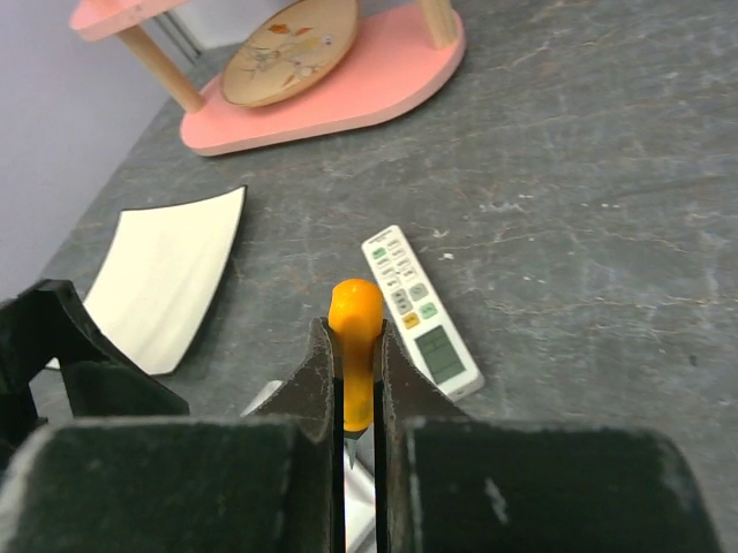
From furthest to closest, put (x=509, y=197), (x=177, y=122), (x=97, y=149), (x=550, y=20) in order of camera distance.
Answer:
(x=97, y=149)
(x=177, y=122)
(x=550, y=20)
(x=509, y=197)

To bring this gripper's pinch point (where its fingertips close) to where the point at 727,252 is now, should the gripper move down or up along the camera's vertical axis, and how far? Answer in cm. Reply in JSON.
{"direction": "up", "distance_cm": 3.3}

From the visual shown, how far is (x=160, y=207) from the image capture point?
21.57 inches

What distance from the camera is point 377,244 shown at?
368mm

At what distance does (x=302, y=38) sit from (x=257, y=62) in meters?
0.07

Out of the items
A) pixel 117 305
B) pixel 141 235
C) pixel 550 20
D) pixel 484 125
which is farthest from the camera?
pixel 141 235

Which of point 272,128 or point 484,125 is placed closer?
point 484,125

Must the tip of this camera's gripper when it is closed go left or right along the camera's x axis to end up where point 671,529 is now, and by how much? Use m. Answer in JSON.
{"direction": "right", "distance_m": 0.023}

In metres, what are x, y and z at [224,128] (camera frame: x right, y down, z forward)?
(-0.179, -0.187, 0.563)

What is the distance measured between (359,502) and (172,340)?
0.801 ft

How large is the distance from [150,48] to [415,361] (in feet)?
1.68

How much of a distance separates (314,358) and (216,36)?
868 millimetres

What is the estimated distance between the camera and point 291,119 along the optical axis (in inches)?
19.85

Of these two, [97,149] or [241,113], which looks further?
[97,149]

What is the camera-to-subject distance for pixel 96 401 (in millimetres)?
303

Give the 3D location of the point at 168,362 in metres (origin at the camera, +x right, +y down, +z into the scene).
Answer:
(-0.176, 0.076, 0.399)

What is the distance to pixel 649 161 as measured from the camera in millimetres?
323

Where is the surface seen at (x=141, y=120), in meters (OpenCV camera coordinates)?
(-0.400, -0.278, 0.793)

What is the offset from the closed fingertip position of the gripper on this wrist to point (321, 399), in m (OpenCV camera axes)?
(-0.007, 0.006, -0.060)

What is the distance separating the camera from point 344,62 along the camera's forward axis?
1.691ft

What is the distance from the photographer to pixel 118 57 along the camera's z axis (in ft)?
2.46

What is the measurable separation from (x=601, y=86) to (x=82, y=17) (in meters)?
0.51

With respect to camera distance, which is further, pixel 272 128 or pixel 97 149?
pixel 97 149

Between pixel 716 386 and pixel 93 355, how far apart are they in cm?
37.3

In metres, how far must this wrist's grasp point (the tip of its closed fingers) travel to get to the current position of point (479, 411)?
0.17

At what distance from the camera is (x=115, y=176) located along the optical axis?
698 mm

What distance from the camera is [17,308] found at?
0.852 feet
